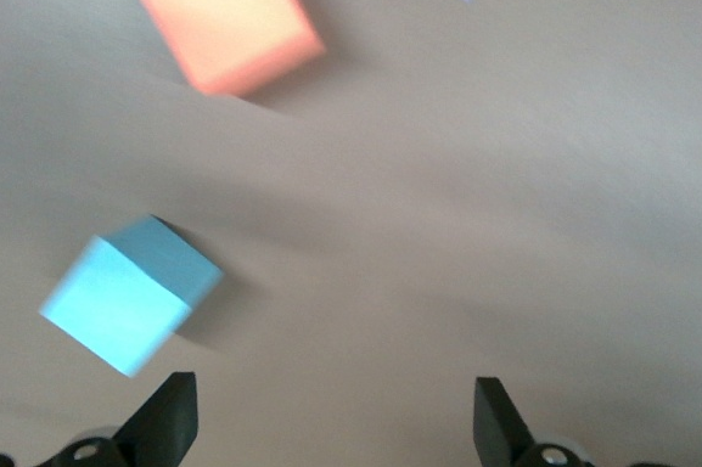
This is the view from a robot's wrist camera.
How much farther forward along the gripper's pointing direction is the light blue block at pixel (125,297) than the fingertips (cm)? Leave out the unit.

9.6

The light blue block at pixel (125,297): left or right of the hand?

left

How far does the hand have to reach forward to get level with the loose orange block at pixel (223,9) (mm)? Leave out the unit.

69

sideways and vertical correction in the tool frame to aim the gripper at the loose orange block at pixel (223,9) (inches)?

2.2 to the left, 6.2 up

